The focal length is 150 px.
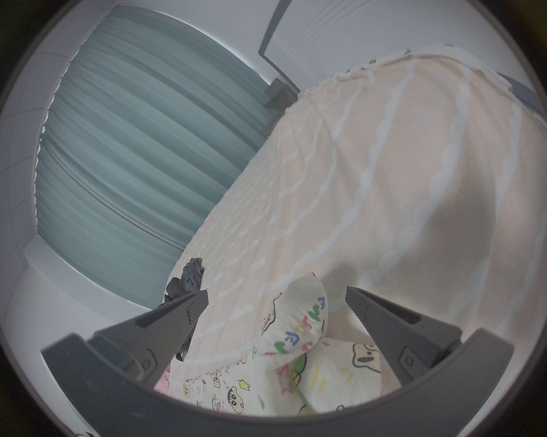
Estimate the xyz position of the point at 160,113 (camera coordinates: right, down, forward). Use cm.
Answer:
(-89.4, -84.0, 82.8)

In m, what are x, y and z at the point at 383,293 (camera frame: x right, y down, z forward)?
(0.108, 0.073, 0.114)

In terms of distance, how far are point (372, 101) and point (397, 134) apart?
6.9 centimetres

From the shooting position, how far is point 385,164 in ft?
0.423

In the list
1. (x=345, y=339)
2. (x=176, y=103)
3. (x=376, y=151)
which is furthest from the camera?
(x=176, y=103)

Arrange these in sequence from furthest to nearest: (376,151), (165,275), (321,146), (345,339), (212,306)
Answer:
(165,275) → (212,306) → (321,146) → (376,151) → (345,339)

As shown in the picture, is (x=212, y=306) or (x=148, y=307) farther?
(x=148, y=307)

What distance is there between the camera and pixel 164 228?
4.236ft

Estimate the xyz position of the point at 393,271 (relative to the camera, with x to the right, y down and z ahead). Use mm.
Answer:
(117, 51, 114)

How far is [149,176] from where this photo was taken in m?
1.029

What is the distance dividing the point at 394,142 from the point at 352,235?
11.8 cm

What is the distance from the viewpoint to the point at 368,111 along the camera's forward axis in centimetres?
14.2

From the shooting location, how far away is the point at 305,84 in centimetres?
64.0

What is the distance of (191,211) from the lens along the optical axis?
51.21 inches

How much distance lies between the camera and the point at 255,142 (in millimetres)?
1218

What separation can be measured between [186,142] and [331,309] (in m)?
1.370

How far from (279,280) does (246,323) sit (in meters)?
0.107

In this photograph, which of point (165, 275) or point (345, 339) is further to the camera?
point (165, 275)

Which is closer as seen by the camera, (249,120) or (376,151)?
(376,151)

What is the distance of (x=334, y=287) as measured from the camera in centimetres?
16.0

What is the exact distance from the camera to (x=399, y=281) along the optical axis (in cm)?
10.5

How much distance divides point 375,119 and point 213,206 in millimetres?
1392

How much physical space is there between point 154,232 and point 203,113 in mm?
1215
